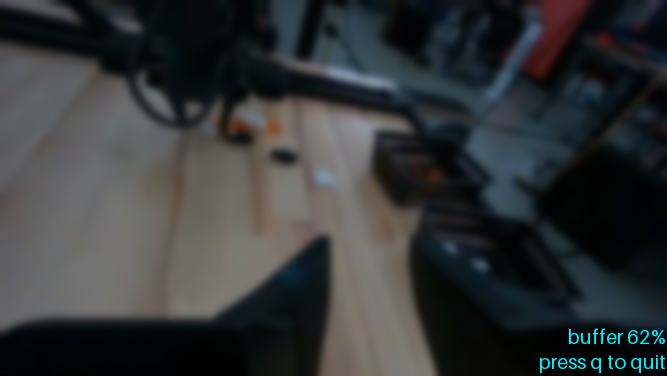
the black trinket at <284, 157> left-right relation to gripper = left
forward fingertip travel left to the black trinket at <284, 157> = 327 mm
